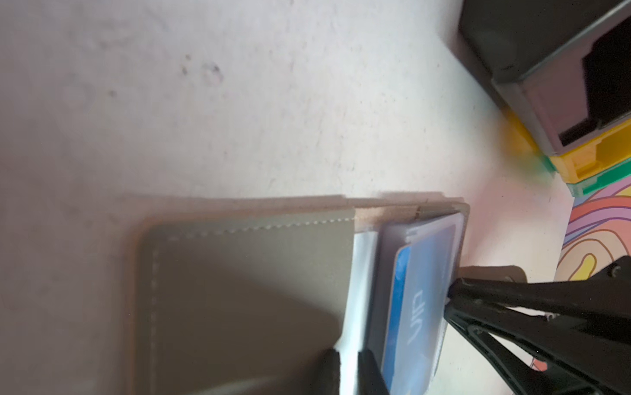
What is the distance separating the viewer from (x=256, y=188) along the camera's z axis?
0.07 metres

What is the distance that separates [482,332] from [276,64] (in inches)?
5.97

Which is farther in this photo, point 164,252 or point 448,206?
point 448,206

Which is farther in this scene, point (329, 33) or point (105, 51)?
point (329, 33)

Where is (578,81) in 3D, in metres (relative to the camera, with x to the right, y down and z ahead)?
(0.106, -0.044, 0.106)

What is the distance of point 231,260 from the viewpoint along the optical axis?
0.07 m

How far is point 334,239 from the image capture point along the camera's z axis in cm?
8.9

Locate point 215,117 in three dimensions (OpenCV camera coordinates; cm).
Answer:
(-2.0, -1.5, 6.2)

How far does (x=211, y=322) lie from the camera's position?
0.07 metres

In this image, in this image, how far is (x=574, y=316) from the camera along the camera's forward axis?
121 millimetres

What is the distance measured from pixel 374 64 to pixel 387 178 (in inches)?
1.41

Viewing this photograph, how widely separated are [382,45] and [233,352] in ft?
0.29

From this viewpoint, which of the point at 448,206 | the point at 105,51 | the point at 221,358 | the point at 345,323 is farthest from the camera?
the point at 448,206

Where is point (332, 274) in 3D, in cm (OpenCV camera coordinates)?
(0.6, 2.2, 9.0)

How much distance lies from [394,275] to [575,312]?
0.317ft

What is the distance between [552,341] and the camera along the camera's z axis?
11.3cm

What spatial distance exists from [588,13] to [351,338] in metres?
0.12

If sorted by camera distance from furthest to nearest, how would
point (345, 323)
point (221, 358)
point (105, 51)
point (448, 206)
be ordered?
point (448, 206) > point (345, 323) > point (221, 358) > point (105, 51)

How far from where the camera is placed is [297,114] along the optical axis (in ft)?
0.24

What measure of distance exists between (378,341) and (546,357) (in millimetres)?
80

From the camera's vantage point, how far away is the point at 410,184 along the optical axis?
0.11m

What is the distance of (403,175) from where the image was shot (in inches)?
4.28

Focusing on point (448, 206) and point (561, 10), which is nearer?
point (561, 10)
